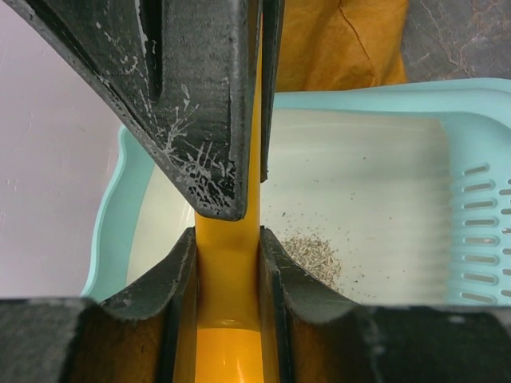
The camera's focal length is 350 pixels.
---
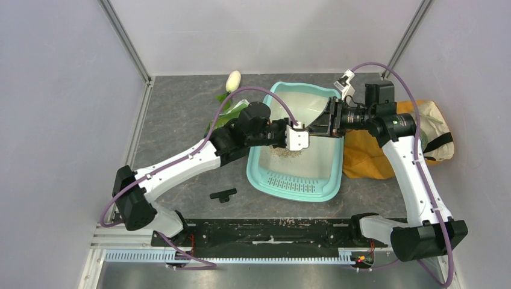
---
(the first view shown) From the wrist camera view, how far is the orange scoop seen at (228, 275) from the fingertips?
1.3 inches
